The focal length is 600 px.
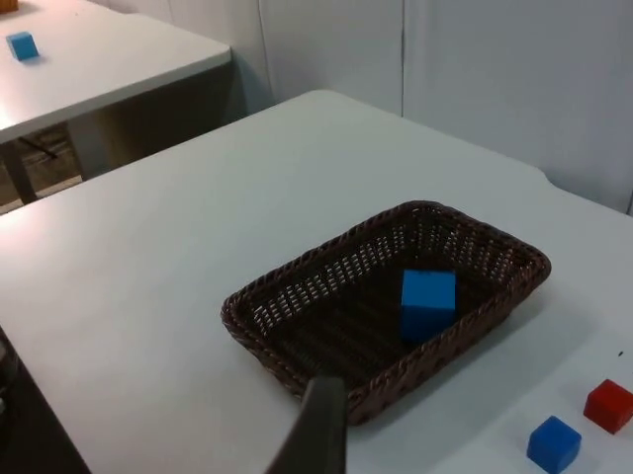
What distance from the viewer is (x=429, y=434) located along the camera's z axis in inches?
20.66

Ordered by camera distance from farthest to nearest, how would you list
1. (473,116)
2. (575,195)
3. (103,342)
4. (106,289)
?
(473,116) → (575,195) → (106,289) → (103,342)

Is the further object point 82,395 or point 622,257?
point 622,257

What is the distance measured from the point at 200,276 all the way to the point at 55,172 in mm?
2142

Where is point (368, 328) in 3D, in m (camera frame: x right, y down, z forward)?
(0.055, 0.077, 0.623)

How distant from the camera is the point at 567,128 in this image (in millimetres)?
809

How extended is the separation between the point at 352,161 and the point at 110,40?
2.846ft

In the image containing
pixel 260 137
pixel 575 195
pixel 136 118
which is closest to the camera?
pixel 575 195

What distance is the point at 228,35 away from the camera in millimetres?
1329

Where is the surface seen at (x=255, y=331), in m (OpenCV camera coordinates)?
(-0.060, 0.078, 0.604)

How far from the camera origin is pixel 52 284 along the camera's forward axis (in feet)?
2.42

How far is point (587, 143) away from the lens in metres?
0.80

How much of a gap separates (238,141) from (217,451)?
60.5 cm

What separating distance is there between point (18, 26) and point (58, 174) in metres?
1.01

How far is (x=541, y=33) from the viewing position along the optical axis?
0.77m

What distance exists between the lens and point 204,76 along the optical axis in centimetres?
149.5

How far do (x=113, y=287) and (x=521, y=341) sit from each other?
1.523 ft

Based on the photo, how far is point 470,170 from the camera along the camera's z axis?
2.885 ft

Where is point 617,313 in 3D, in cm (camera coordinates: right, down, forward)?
(31.1, 6.1, 62.7)

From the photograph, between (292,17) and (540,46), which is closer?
(540,46)

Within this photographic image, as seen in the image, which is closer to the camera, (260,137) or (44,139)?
(260,137)

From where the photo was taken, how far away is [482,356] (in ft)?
1.95

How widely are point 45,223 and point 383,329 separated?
517 millimetres
